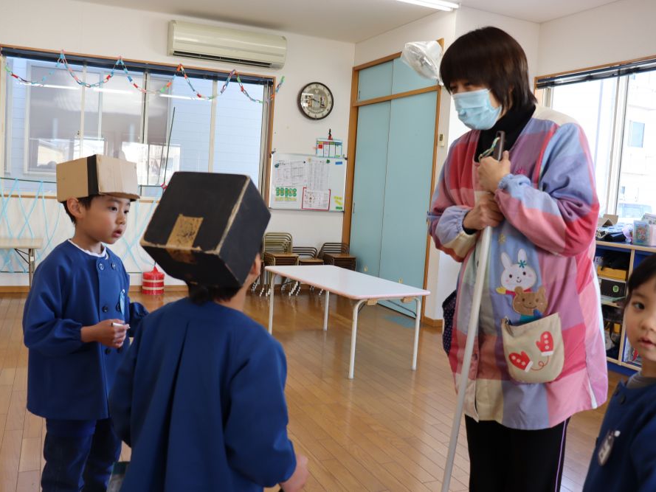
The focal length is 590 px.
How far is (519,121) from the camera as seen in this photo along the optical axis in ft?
4.28

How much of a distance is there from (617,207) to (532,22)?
188 cm

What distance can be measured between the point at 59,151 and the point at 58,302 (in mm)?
4847

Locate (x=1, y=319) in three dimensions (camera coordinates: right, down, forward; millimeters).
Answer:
(-2600, 588, 4668)

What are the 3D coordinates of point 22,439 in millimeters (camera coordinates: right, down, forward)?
(-1362, 865, 2612)

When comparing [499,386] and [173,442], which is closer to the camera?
[173,442]

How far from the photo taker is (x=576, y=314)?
122cm

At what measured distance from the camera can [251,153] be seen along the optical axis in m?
6.64

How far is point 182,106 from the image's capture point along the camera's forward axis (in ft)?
20.5

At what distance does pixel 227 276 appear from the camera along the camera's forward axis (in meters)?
0.96

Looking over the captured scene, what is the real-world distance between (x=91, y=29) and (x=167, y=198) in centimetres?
554

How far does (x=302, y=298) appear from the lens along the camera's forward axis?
6.34 meters

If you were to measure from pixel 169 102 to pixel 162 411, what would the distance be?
222 inches

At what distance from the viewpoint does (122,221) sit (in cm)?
174

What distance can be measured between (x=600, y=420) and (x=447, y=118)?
292cm

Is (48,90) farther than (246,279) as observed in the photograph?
Yes

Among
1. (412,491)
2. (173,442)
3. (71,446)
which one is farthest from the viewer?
(412,491)

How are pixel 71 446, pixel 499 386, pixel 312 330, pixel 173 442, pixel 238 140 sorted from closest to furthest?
pixel 173 442 → pixel 499 386 → pixel 71 446 → pixel 312 330 → pixel 238 140

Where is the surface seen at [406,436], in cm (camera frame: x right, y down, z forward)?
(39, 94, 291)

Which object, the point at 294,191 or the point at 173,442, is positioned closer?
the point at 173,442

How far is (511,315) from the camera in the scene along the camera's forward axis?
1.26 m

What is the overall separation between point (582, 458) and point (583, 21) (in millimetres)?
3795

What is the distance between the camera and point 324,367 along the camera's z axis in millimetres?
3928
